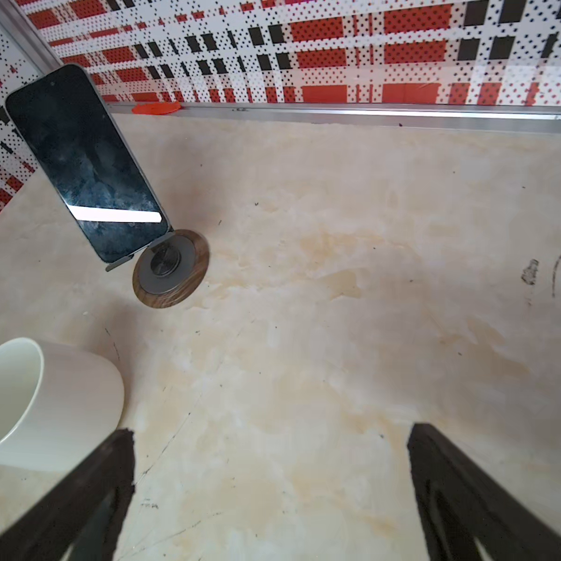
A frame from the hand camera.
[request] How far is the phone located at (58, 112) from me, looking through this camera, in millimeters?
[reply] approx. 261 mm
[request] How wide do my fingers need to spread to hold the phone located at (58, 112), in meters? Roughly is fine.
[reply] approx. 0.07 m
